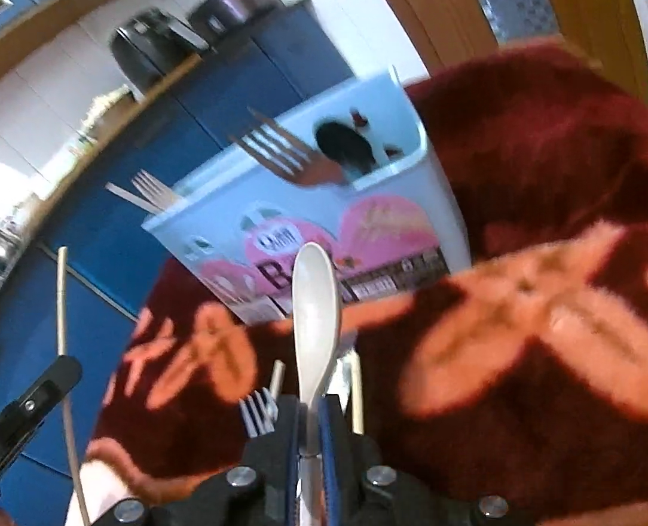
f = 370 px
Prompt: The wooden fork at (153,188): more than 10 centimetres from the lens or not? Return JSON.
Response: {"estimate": true}

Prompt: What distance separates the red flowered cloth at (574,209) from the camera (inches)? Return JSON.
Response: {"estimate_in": 7.6}

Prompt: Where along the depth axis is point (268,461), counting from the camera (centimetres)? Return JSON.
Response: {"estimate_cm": 8.0}

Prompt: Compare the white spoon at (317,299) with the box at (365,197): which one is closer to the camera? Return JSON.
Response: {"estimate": "white spoon"}

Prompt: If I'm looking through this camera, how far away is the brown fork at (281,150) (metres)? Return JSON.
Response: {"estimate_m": 0.155}

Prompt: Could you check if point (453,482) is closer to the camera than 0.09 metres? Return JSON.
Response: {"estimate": false}

